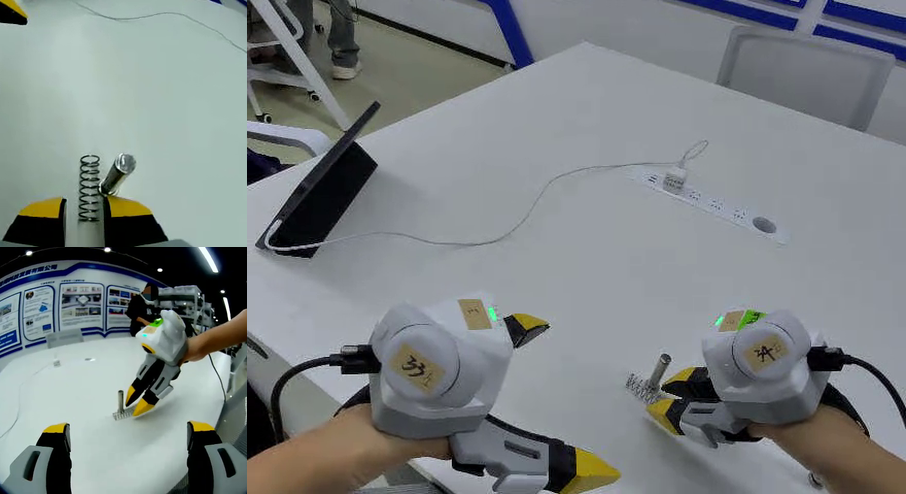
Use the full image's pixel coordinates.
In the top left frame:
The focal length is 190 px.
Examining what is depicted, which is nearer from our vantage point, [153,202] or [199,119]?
[153,202]

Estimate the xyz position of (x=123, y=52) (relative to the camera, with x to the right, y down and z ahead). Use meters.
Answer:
(0.002, -0.101, 0.252)

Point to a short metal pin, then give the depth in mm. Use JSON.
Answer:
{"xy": [117, 174], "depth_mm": 99}

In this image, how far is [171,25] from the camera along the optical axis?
35.2cm

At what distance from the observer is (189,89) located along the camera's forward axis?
0.772 ft

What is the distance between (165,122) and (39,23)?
26.3 centimetres

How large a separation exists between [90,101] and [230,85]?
229 millimetres

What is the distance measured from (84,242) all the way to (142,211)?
2.66 inches

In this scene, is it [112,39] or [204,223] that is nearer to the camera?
[204,223]

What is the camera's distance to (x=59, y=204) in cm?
9.2

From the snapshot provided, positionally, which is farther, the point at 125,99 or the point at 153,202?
the point at 125,99

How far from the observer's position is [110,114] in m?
0.186

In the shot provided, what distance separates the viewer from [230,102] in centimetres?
24.3

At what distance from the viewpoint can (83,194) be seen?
0.445 ft

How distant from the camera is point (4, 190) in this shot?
12.0 cm

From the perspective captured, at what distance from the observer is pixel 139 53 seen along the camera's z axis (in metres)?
0.258

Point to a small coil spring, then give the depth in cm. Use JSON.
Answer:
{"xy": [89, 187], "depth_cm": 14.0}

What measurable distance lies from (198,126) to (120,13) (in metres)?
0.277

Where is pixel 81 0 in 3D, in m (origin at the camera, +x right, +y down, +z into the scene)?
(-0.085, -0.282, 0.355)
